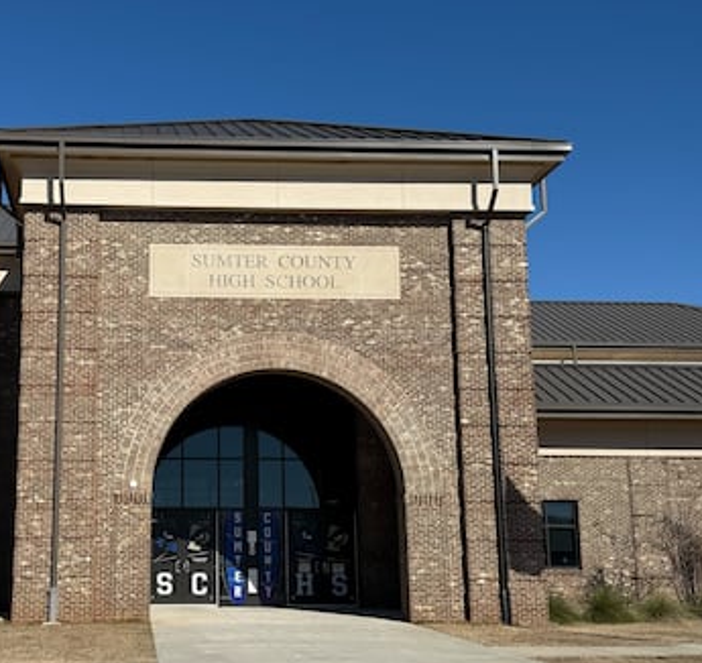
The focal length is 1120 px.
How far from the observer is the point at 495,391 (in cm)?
2183

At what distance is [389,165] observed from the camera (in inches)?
880

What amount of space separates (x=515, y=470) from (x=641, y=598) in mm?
6490

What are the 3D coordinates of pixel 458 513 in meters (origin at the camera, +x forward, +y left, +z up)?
(21.49, -2.06, -3.49)

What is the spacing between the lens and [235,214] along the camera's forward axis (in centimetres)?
2207

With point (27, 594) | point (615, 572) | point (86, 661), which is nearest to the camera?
point (86, 661)

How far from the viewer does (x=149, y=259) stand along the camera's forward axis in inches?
850

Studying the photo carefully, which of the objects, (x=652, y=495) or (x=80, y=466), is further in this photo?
(x=652, y=495)

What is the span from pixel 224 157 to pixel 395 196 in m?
3.48

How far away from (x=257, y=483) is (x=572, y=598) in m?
7.71

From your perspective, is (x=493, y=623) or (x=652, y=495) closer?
(x=493, y=623)

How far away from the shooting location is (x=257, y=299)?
21.8 metres

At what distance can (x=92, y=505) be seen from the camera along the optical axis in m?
20.2

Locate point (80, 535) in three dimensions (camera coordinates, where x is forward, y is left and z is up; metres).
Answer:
(20.06, 4.94, -3.74)

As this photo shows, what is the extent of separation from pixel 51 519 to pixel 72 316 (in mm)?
3839

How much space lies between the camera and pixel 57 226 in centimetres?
2132

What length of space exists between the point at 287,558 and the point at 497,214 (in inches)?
374

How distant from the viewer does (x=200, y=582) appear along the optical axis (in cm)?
2569

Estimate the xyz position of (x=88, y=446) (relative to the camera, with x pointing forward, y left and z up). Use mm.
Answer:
(20395, 4860, -2128)

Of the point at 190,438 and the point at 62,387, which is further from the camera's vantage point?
the point at 190,438

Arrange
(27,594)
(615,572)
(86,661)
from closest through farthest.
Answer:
(86,661) → (27,594) → (615,572)

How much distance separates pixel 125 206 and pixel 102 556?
22.0 feet

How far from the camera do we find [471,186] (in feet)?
74.2
